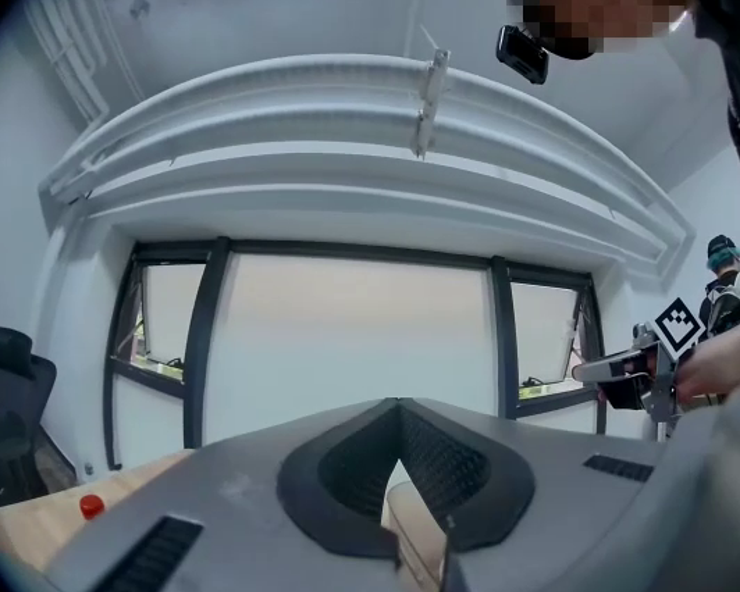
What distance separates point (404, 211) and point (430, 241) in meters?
0.247

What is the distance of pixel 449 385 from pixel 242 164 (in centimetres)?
150.4

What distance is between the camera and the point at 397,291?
1.105 m

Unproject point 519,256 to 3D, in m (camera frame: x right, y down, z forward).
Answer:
(0.889, -0.242, 1.066)

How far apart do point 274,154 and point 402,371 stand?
118.7 cm

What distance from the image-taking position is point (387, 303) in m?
1.084

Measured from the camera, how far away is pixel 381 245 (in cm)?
111.6

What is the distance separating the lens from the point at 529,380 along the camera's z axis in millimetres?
1111

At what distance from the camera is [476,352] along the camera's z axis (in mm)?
1022

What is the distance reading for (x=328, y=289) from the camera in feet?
3.589

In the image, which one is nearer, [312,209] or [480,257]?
[312,209]

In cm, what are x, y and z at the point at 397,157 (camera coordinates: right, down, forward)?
(10.8, -60.4, 81.4)

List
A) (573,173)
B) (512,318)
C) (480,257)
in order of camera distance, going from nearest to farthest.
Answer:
(573,173), (512,318), (480,257)

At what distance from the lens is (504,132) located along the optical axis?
61.1cm

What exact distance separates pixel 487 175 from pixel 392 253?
0.620m

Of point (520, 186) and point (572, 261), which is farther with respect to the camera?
point (572, 261)

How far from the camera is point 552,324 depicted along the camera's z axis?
46.01 inches

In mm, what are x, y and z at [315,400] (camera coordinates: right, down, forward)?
(-268, 498, 936)

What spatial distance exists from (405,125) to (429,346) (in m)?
0.987

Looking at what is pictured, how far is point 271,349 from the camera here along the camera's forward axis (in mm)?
999

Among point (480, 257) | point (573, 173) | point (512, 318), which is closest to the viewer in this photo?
point (573, 173)

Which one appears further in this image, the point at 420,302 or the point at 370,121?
the point at 420,302

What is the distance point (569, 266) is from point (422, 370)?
124.0 cm
